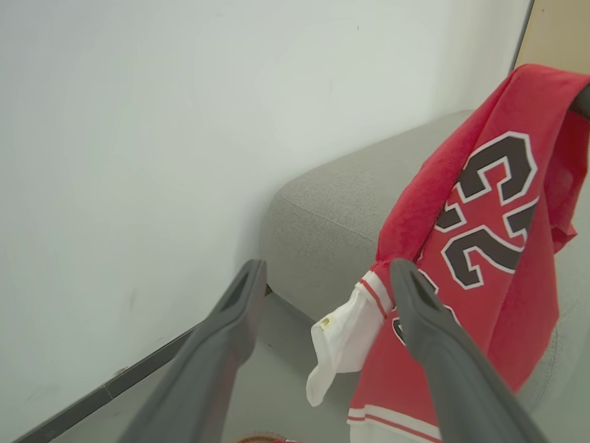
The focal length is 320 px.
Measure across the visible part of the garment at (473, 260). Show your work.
True span ~ 14.0 cm
Edge pixels: (393, 207), (557, 316)
Span in pixels = sqrt((557 - 393)**2 + (316 - 207)**2) = 197 px
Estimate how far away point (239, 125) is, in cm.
56.4
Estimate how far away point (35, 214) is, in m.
0.39
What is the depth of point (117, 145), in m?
0.43
